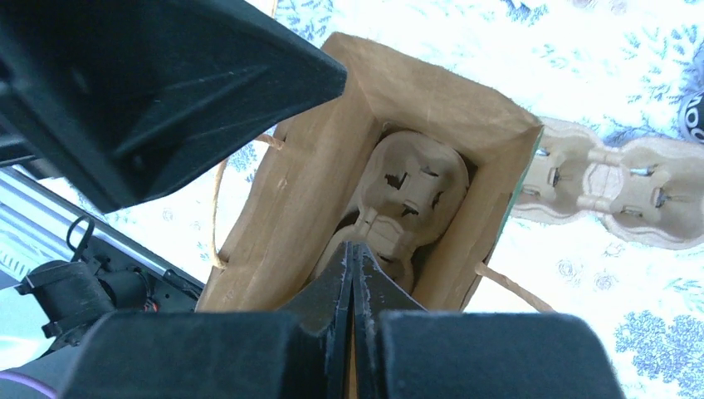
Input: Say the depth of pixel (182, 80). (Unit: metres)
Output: 0.091 metres
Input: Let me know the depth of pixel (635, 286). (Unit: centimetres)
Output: 39.8 centimetres
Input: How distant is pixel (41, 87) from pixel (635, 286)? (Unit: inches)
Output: 20.2 inches
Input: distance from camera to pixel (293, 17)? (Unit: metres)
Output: 0.456 metres
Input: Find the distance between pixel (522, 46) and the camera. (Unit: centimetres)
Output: 41.5 centimetres
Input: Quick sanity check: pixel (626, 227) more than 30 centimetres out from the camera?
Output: yes
